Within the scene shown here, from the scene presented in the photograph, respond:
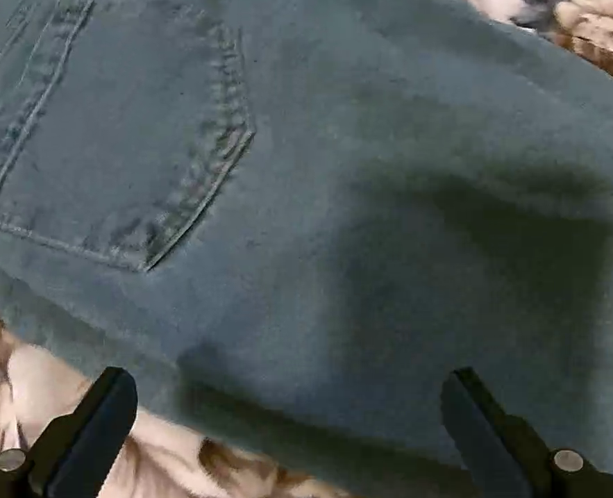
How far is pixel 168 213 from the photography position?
164mm

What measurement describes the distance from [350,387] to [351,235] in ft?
0.182

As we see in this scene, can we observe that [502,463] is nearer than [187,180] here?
Yes

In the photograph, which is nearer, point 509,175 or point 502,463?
point 502,463

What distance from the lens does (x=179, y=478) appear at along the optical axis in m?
0.173

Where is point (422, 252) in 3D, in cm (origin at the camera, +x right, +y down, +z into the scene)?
(4.3, 0.1, 15.4)

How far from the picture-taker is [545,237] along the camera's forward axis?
15.3cm

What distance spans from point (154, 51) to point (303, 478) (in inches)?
8.42

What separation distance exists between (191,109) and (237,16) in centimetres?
5.7

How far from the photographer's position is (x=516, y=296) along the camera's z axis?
5.79 inches

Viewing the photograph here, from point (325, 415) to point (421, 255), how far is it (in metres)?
0.068

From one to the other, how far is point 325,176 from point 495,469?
0.394 ft

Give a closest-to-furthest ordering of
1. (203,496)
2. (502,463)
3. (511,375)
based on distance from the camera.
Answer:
(502,463), (511,375), (203,496)

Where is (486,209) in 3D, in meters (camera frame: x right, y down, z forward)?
(0.071, -0.016, 0.157)

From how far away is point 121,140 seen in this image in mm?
176

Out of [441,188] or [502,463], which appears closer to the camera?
[502,463]

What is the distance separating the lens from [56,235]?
16.6cm

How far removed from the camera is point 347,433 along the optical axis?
14.5cm

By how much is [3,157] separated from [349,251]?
0.600ft

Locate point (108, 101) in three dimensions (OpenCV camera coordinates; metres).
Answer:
(-0.095, -0.072, 0.182)

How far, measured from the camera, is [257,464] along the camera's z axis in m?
0.173

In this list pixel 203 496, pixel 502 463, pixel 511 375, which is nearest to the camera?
pixel 502 463

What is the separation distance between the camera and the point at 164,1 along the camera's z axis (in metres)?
0.192
